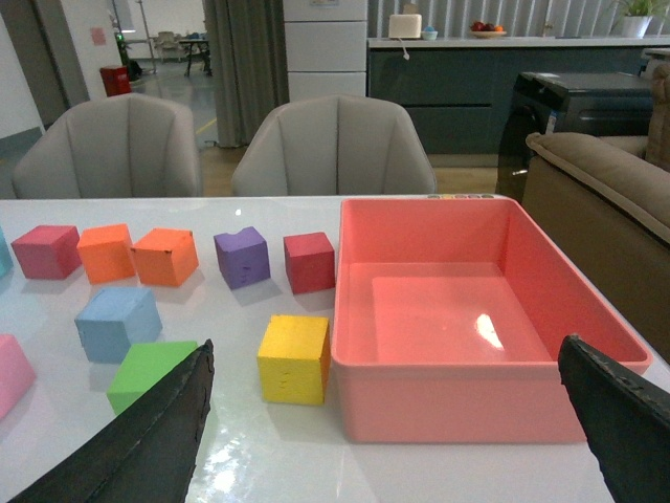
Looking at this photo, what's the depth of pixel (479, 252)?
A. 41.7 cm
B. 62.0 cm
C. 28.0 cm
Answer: B
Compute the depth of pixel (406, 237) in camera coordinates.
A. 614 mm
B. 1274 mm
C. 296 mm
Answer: A
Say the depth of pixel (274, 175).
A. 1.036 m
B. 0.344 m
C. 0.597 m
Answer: A
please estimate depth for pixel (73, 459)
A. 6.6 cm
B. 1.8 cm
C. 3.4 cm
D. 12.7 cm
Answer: A
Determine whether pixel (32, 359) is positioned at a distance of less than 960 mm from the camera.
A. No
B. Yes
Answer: B
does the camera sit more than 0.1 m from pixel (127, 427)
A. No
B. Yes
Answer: A
